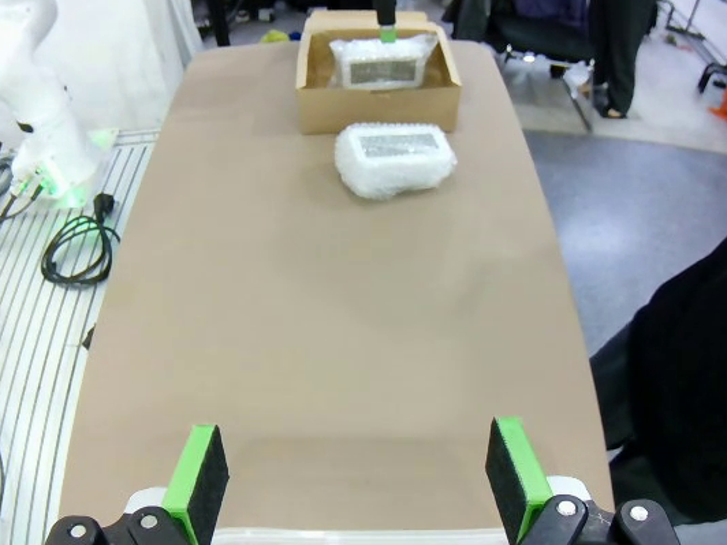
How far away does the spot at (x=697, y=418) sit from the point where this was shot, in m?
roughly 0.504 meters
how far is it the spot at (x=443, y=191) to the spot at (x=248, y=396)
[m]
roughly 0.380 meters
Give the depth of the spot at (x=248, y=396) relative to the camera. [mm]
roughly 513 millimeters
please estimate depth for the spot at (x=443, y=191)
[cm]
roughly 68.4 centimeters
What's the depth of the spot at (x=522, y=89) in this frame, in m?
roughly 2.396 meters
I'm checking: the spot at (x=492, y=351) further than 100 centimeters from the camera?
no
